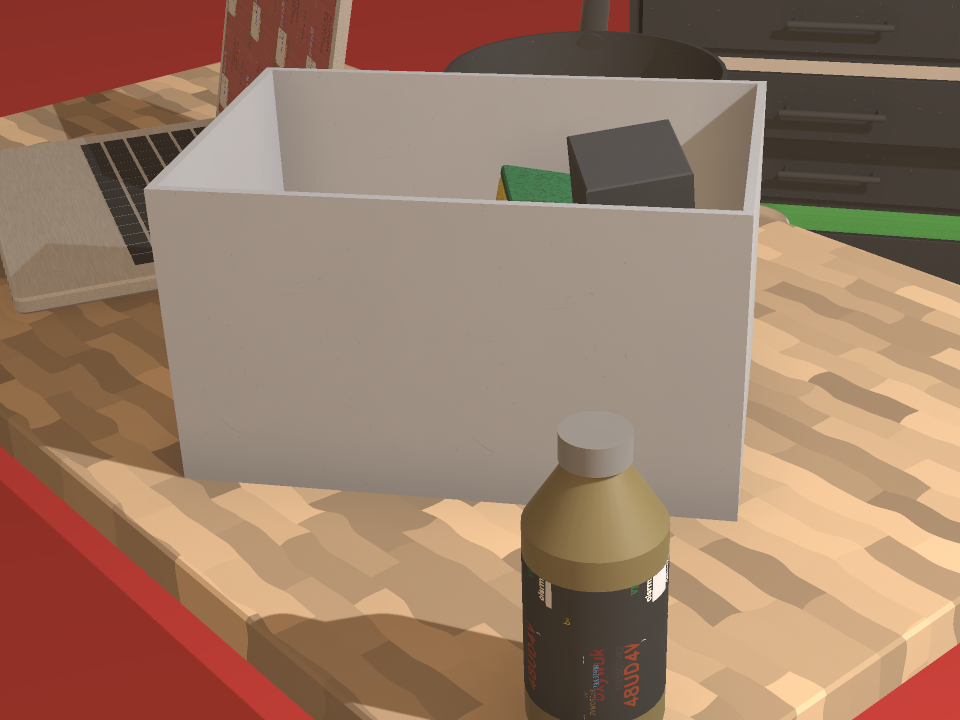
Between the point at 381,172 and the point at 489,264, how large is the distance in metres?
0.224

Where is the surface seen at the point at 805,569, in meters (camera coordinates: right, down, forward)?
(0.159, 0.103, 0.765)

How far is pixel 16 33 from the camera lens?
452.4 cm

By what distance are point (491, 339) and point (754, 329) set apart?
272mm

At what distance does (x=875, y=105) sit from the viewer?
7.836 ft

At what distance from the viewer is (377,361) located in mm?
800

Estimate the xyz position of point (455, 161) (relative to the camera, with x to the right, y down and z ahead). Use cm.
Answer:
(-1.5, -12.1, 95.1)

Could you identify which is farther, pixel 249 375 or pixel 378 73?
pixel 378 73

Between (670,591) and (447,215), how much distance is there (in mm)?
211

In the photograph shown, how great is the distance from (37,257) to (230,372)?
1.129 feet

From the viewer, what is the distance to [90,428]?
910 millimetres

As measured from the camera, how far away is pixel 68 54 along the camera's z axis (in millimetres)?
4320

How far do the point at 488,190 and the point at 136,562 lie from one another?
0.309 meters

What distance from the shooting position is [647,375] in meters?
0.774

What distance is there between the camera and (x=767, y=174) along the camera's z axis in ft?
8.349

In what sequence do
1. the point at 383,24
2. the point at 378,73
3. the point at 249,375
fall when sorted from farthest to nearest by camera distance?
the point at 383,24
the point at 378,73
the point at 249,375

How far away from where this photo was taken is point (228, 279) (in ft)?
2.604

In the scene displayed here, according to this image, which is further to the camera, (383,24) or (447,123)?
(383,24)

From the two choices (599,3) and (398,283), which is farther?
(599,3)

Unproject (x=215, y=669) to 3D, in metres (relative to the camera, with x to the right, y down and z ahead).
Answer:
(-0.329, 0.385, 1.944)

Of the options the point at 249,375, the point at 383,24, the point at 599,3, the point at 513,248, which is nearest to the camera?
the point at 513,248

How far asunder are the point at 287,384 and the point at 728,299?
0.234 meters

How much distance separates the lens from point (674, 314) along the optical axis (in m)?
0.755
